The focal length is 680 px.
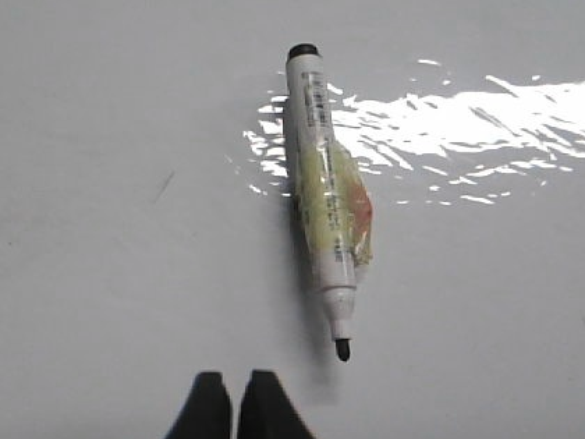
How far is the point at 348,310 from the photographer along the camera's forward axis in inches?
9.89

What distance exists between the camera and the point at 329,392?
0.864ft

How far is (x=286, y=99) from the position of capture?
30.7 centimetres

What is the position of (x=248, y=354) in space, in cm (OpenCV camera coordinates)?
(-1.7, 5.3, 26.6)

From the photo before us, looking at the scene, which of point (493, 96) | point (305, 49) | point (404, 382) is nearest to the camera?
point (404, 382)

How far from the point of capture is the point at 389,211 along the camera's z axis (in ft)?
0.952

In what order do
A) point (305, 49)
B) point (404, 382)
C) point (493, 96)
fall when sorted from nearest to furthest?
1. point (404, 382)
2. point (305, 49)
3. point (493, 96)

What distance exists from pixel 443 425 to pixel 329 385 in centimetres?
4.4

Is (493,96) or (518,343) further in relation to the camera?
(493,96)

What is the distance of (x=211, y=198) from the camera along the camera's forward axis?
288 millimetres

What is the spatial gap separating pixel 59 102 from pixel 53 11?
0.048m

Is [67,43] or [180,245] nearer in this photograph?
[180,245]

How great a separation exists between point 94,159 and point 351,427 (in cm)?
15.3

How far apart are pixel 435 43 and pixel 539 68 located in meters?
0.047

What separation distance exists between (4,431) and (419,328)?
163mm

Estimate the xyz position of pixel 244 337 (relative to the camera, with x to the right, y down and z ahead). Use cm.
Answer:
(-1.9, 4.7, 26.8)

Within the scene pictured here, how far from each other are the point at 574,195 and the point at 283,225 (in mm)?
122

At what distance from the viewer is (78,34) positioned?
0.312 meters

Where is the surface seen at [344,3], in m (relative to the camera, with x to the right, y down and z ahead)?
(0.024, -0.101, 0.327)

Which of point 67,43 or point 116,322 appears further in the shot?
point 67,43

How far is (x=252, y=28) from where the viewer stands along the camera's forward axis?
0.319m

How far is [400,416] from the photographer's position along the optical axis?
0.262 m

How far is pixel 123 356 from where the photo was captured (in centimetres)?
26.3
